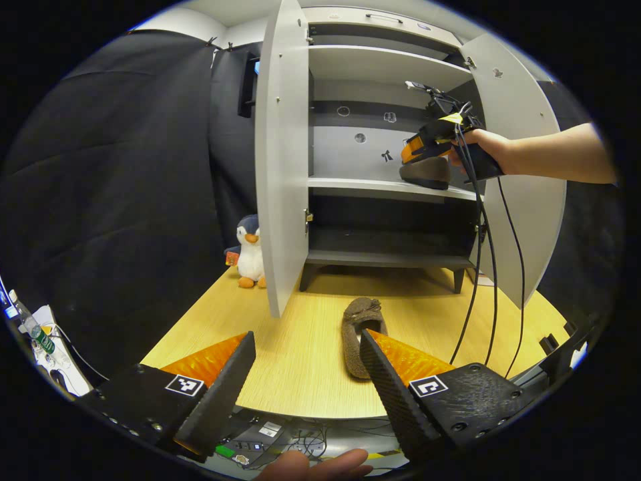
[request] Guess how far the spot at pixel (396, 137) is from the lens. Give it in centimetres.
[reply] 65.5 centimetres
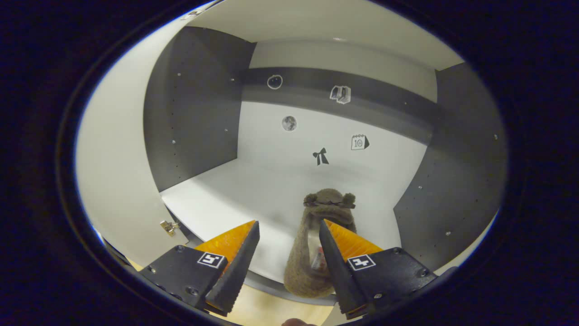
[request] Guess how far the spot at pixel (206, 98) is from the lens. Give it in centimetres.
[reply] 25.5 centimetres
